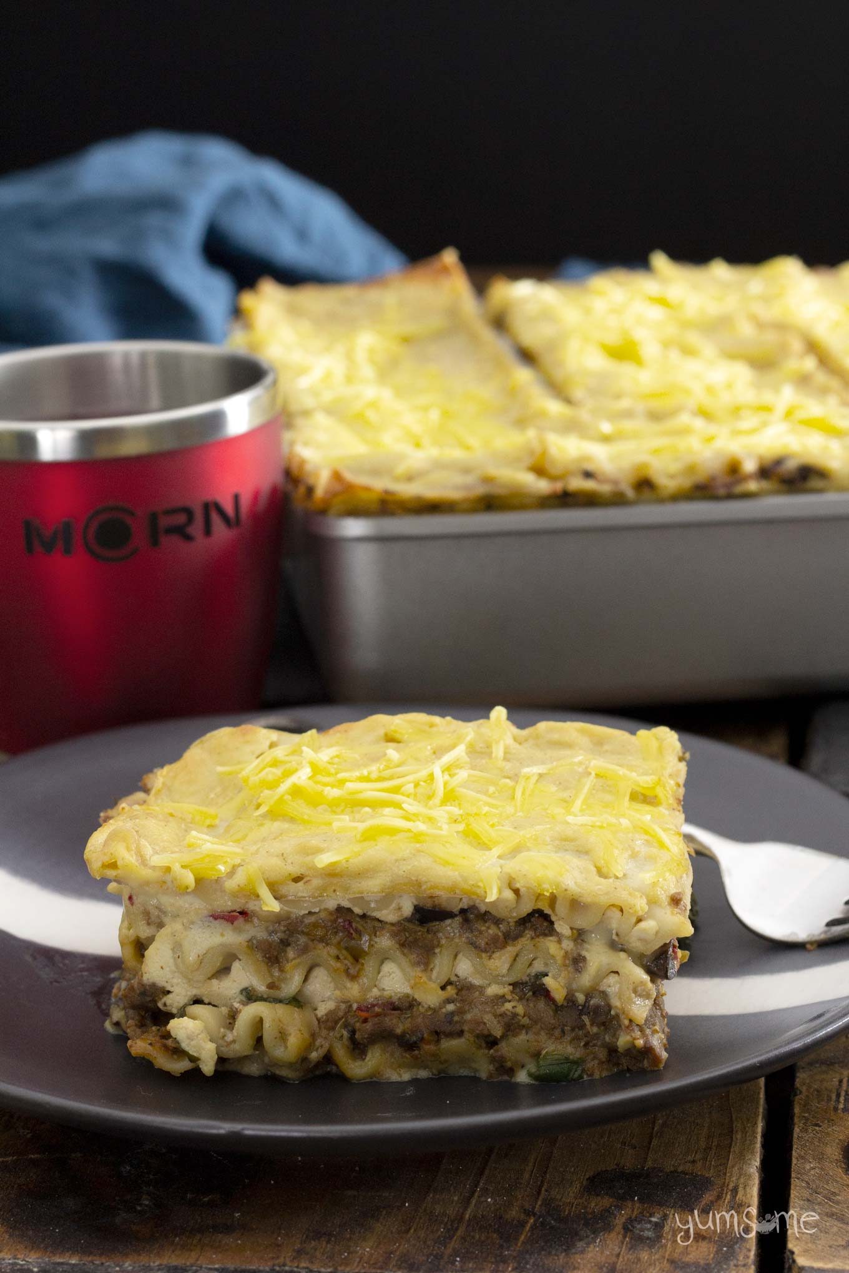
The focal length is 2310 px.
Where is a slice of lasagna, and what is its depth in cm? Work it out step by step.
Position in the image: (401, 902)
Endpoints: (126, 912), (687, 886)
Apparent size = √((687 − 126)² + (912 − 886)²) = 562 px
Real size ≈ 10.5 cm
Depth = focal length × real size ÷ apparent size = 2310 × 10.5 ÷ 562 = 43.2 cm
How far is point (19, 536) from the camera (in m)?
0.566
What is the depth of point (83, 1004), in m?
0.455
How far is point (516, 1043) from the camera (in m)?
0.430
